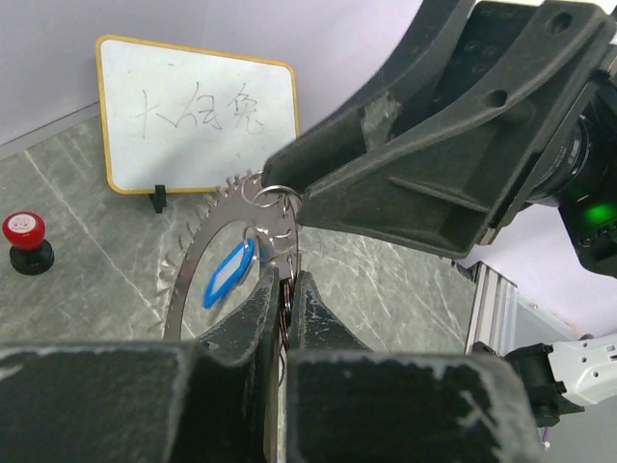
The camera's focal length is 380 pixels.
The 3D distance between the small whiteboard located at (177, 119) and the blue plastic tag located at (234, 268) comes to 43cm.
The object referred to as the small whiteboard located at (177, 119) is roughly 30cm long.
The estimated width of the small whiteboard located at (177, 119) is 21cm.
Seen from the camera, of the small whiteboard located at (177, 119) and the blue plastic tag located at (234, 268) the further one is the small whiteboard.
